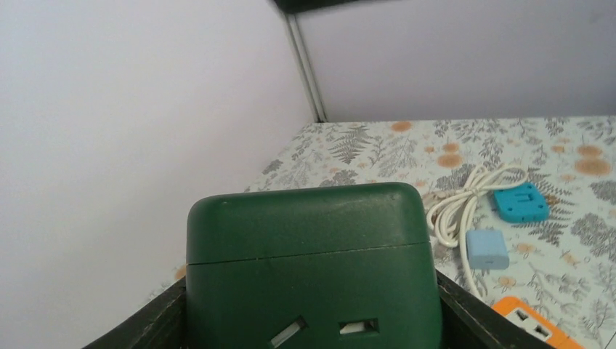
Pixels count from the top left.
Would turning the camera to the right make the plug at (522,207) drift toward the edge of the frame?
no
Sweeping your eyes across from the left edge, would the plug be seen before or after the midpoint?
after
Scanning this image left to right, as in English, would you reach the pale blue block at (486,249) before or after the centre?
after
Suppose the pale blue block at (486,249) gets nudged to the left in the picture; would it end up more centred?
yes
